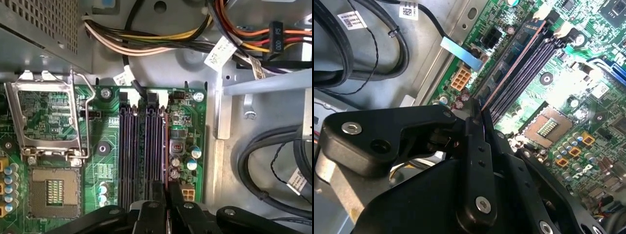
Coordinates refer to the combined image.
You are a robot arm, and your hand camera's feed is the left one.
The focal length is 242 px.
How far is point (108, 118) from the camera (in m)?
0.19
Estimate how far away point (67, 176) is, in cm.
19.1
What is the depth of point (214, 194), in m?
0.21
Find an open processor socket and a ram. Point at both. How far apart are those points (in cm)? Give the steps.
Open processor socket: at (50, 191), depth ≈ 19.2 cm
Ram: at (166, 156), depth ≈ 18.1 cm
Difference across the image ≈ 9.6 cm
Depth difference = 19.2 - 18.1 = 1.1 cm
Total distance = √(difference across the image² + depth difference²) = √(9.6² + 1.1²) = 9.7 cm
